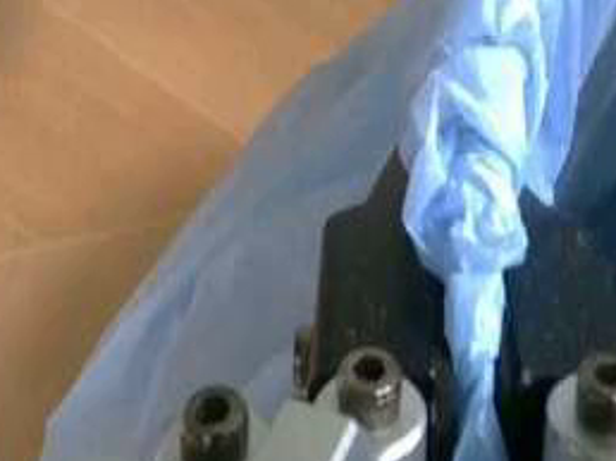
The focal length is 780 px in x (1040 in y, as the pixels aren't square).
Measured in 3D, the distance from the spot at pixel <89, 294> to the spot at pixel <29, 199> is 2.4 in.
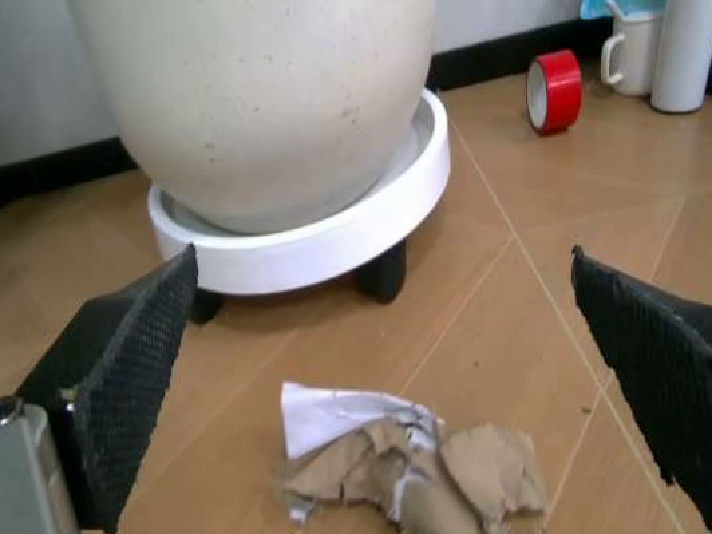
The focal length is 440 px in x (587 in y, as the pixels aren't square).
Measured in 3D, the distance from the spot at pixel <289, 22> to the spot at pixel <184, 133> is 5.2 in.
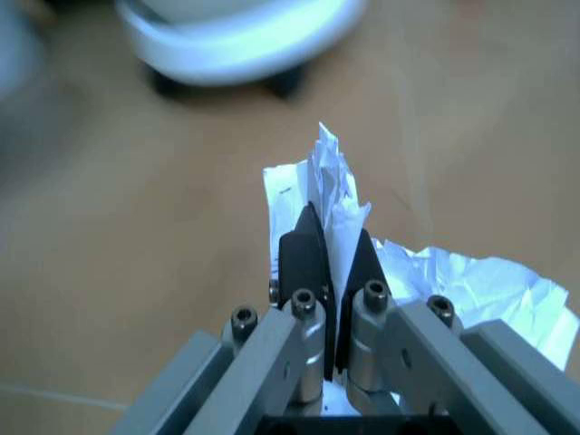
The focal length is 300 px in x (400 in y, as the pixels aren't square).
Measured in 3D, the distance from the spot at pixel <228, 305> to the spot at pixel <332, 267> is 9.9 in.
